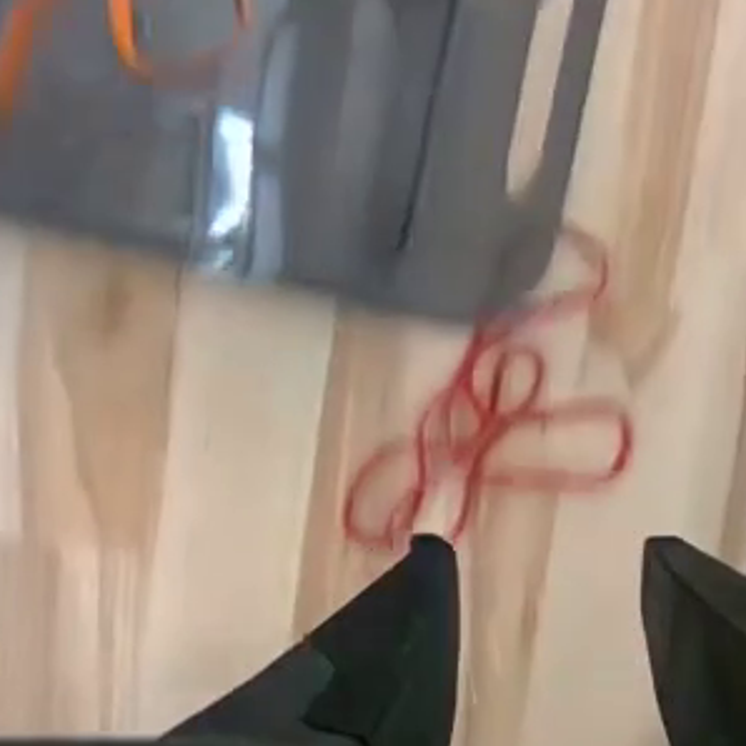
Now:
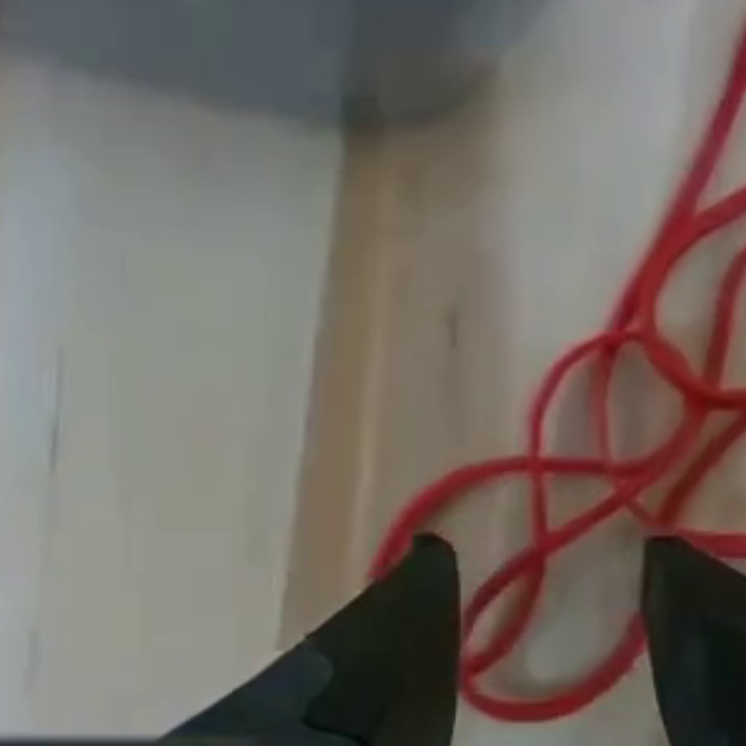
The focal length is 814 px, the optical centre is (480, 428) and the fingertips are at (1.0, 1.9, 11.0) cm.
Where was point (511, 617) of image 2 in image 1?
[409, 513]
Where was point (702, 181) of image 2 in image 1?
[486, 326]
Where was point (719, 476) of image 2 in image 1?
[497, 447]
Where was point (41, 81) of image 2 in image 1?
[204, 285]
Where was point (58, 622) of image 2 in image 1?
[203, 525]
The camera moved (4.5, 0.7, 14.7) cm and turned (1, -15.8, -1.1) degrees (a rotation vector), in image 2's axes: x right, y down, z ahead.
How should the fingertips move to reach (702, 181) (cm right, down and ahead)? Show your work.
In image 1: (486, 326)
Lens distortion: small
Corrected for the turn = (486, 326) rotated by (-1, 15.8, 1.1) degrees = (719, 339)
Parallax in y = 339 - 181 = 158 px
Pixels from centre = 339 - 428 = -89 px
Depth = (focal length * move down - pixels from centre * move ahead) / parallax = (814 * 0.7 - (-89) * 14.7) / 158 = (569.8 - (-1308.3)) / 158 = 1878.1 / 158 = 11.9 cm
Right of the camera = (x - centre x) * depth / focal length = (702 - 480) * 11.9 / 814 = 3.2 cm
Down from the camera = (y - centre y) * depth / focal length = (181 - 428) * 11.9 / 814 = -3.6 cm
Offset = (right, down, depth) - fingertips = (3.2, -3.6, 11.9) - (1.0, 1.9, 11.0) = (2.2, -5.5, 0.9) cm
If I closed now, would that point be between the fingertips? no
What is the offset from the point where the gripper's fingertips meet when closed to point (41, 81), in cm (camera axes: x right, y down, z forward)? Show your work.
In image 1: (204, 285)
Lens distortion: small
Corrected for the turn = (204, 285) rotated by (-1, 15.8, 1.1) degrees = (441, 304)
Parallax in x = 441 - 41 = 400 px
Pixels from centre = 441 - 480 = -39 px
Depth = (focal length * move right - pixels from centre * move ahead) / parallax = (814 * 4.5 - (-39) * 14.7) / 400 = (3663 - (-573.3)) / 400 = 4236.3 / 400 = 10.6 cm
Right of the camera = (x - centre x) * depth / focal length = (41 - 480) * 10.6 / 814 = -5.7 cm
Down from the camera = (y - centre y) * depth / focal length = (81 - 428) * 10.6 / 814 = -4.5 cm
Offset = (right, down, depth) - fingertips = (-5.7, -4.5, 10.6) - (1.0, 1.9, 11.0) = (-6.7, -6.4, -0.4) cm
If I closed now, would that point be between the fingertips? no
